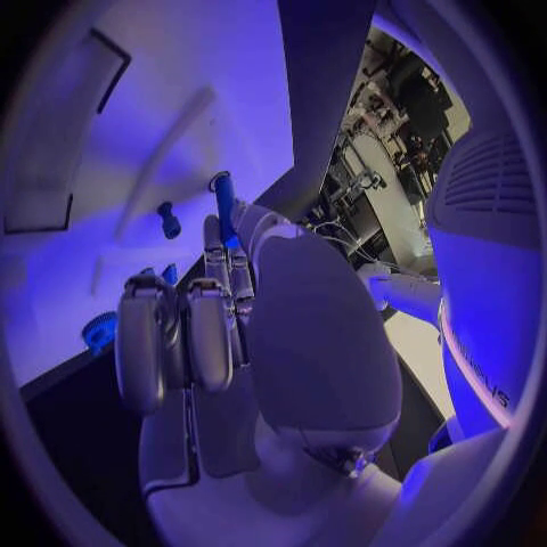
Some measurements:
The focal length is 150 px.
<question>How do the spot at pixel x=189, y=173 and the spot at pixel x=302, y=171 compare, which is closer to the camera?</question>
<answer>The spot at pixel x=189, y=173</answer>
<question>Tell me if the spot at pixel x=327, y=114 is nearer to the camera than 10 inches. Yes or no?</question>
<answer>Yes</answer>
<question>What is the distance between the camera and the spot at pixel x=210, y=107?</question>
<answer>2.6 inches</answer>
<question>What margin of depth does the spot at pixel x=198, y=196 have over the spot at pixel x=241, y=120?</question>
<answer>1.3 inches</answer>
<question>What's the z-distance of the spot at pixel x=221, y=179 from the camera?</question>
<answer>4.7 inches</answer>
